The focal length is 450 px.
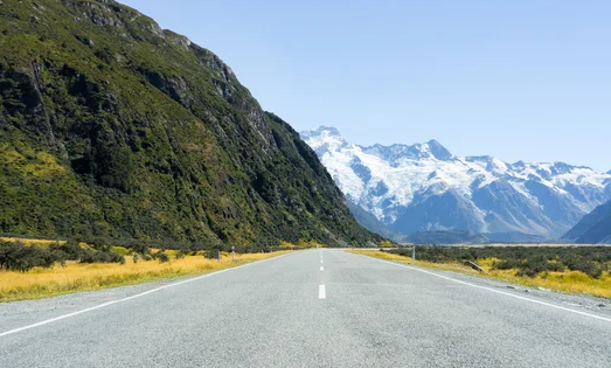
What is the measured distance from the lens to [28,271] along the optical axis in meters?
23.1

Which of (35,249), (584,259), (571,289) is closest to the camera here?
(571,289)

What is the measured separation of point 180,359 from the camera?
5.20m

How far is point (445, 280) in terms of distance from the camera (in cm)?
1590

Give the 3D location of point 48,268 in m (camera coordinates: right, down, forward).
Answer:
(-15.00, 4.91, 25.37)

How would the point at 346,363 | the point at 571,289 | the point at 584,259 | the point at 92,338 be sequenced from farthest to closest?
1. the point at 584,259
2. the point at 571,289
3. the point at 92,338
4. the point at 346,363

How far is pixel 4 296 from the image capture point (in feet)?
41.2

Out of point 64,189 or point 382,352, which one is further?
point 64,189

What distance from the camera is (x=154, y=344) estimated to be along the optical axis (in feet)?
19.5

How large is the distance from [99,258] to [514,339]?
106 ft

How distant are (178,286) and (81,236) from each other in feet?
176

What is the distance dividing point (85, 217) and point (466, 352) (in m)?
74.2

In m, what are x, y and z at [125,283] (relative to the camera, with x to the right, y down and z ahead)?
(-6.96, 3.84, 16.90)

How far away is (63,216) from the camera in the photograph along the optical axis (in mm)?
66316

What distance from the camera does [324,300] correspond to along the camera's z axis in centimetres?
1000

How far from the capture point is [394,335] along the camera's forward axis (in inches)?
255

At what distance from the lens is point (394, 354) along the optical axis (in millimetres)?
5442

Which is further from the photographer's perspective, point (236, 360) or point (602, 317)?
point (602, 317)

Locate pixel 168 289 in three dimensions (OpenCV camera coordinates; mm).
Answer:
(-4052, 3116, 12991)

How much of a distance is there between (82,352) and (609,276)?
3097cm

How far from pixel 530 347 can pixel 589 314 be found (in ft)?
13.5

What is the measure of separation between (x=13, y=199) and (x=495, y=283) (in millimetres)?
66770

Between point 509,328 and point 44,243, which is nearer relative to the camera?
point 509,328
